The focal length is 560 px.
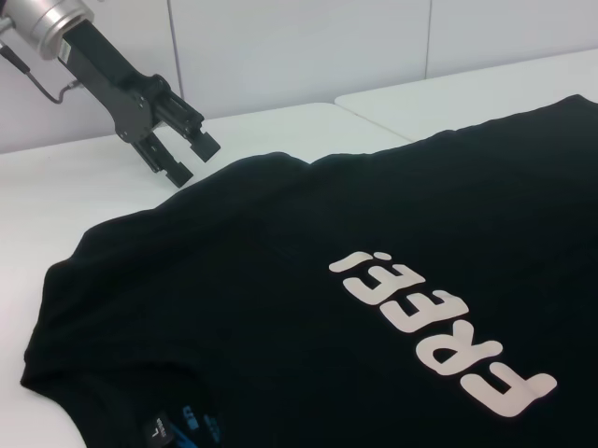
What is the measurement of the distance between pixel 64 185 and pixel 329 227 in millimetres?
287

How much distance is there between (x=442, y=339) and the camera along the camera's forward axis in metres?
0.343

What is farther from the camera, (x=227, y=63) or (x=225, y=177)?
(x=227, y=63)

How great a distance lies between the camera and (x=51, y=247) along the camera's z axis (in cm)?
46.4

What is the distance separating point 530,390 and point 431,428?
0.062 metres

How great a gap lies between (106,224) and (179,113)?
0.381 feet

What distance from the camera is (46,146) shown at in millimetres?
692

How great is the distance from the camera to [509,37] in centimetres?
93.7

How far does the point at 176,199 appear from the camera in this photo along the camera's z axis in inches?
20.14

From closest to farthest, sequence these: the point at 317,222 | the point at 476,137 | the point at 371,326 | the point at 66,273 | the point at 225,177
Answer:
the point at 371,326
the point at 66,273
the point at 317,222
the point at 225,177
the point at 476,137

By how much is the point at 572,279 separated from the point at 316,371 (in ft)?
0.654

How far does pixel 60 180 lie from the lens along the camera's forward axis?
1.931 feet

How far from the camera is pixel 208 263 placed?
1.396 ft

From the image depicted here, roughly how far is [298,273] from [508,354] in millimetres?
153

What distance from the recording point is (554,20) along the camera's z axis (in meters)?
0.957

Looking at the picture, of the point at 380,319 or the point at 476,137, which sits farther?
the point at 476,137

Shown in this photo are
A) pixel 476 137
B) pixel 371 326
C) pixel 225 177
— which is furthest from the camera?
pixel 476 137

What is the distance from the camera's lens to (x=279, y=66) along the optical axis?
30.84 inches

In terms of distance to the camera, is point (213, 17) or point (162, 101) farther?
point (213, 17)

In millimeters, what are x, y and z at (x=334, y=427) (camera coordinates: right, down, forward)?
(15, 101, 286)

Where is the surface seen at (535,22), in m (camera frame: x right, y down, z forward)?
(0.382, -0.336, 0.944)

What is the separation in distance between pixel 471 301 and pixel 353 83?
0.543 meters

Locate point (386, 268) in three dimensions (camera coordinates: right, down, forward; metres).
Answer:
(0.060, 0.031, 0.416)
